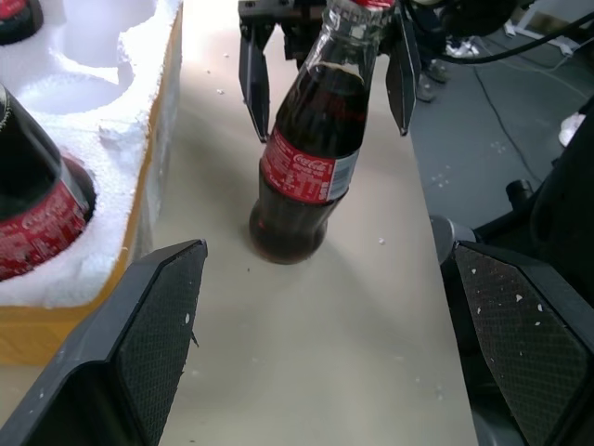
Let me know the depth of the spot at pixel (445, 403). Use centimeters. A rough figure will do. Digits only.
23
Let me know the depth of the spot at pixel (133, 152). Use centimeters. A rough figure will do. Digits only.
16
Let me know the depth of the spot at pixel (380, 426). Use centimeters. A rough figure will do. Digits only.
22
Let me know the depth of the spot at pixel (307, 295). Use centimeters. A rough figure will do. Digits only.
25
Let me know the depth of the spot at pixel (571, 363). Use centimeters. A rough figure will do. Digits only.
6
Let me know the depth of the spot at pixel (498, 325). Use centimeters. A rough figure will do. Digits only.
8
